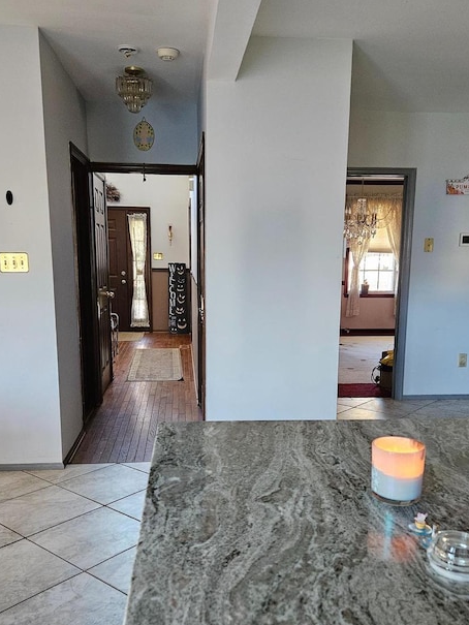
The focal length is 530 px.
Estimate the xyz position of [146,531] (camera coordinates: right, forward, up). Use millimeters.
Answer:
(-158, 922, -392)

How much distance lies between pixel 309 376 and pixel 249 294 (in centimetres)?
65

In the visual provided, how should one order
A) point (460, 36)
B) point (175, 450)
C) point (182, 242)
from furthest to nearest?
1. point (182, 242)
2. point (460, 36)
3. point (175, 450)

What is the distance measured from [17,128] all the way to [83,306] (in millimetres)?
1788

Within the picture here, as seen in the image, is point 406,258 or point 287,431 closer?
point 287,431

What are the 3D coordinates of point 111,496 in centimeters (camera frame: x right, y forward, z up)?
(-70, 293, -104)

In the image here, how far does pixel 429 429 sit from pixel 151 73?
335 centimetres

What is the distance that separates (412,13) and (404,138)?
211 centimetres

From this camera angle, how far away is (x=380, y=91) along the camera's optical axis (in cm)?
423

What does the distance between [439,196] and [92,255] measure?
10.4ft

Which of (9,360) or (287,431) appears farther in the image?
(9,360)

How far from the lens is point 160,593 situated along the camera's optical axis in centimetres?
75

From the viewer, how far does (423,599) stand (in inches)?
29.1

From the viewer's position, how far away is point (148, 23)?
9.88ft

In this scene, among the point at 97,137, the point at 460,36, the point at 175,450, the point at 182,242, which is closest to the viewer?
the point at 175,450

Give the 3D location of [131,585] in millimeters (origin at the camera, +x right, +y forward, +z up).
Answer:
(-156, 775, -413)

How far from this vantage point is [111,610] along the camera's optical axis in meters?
1.93

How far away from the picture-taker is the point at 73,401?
376cm

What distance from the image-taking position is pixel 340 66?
10.6 feet

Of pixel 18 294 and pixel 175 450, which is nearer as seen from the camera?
pixel 175 450

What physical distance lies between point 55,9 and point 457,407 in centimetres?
430

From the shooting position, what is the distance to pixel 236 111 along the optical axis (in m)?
3.21

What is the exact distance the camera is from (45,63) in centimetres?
324
